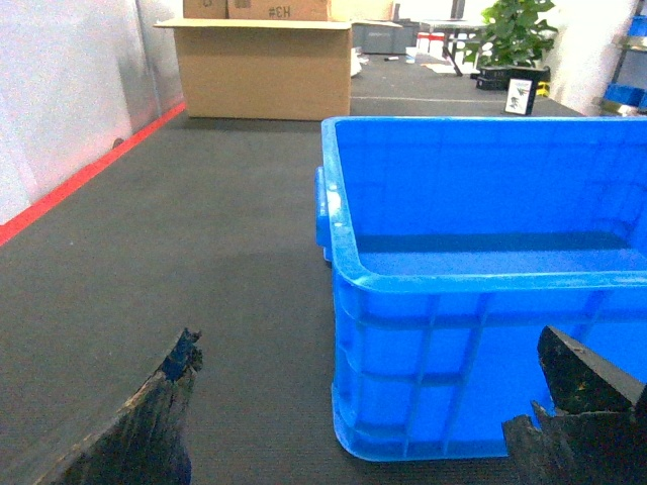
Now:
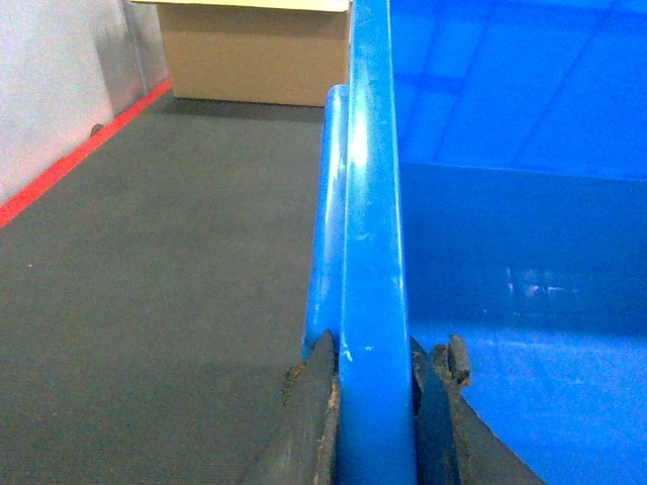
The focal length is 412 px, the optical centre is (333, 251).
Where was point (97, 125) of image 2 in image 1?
[118, 139]
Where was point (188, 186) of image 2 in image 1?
[210, 182]
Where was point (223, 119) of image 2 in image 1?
[236, 132]
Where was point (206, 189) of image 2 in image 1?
[227, 184]
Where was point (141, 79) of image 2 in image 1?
[156, 102]
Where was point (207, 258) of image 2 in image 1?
[236, 233]
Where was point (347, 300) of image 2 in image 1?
moved
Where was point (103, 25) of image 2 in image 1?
[125, 50]
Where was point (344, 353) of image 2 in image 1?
moved
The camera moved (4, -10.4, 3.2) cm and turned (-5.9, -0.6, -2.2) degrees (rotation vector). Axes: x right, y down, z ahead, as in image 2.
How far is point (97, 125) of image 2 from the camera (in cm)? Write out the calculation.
In image 1: (118, 139)
Lens distortion: small
With the camera's turn undone = (118, 139) rotated by (5.9, 0.6, 2.2) degrees = (121, 84)
Disparity in y = 84 - 125 = -41 px
Pixels from centre = 84 - 251 = -167 px
Depth = (focal length * move down - pixels from centre * move ahead) / disparity = (412 * (-10.4) - (-167) * 3.2) / (-41) = (-4284.8 - (-534.4)) / (-41) = -3750.4 / (-41) = 91.5 cm
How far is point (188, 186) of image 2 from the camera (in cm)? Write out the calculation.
In image 1: (210, 182)
Lens distortion: small
With the camera's turn undone = (210, 182) rotated by (5.9, 0.6, 2.2) degrees = (215, 133)
Disparity in y = 133 - 186 = -53 px
Pixels from centre = 133 - 251 = -118 px
Depth = (focal length * move down - pixels from centre * move ahead) / disparity = (412 * (-10.4) - (-118) * 3.2) / (-53) = (-4284.8 - (-377.6)) / (-53) = -3907.2 / (-53) = 73.7 cm
